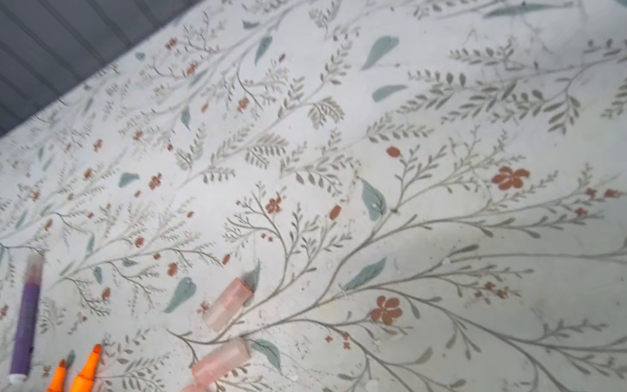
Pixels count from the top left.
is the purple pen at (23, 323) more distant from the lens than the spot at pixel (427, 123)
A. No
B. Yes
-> B
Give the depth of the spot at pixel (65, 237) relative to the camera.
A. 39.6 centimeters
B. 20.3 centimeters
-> A
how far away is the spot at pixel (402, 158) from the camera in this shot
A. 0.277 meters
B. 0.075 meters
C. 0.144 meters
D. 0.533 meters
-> A
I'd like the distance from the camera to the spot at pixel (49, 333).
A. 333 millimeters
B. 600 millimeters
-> A
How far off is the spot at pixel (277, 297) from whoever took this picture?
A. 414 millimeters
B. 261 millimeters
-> B
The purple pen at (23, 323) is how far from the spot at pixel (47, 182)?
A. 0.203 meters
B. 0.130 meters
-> A
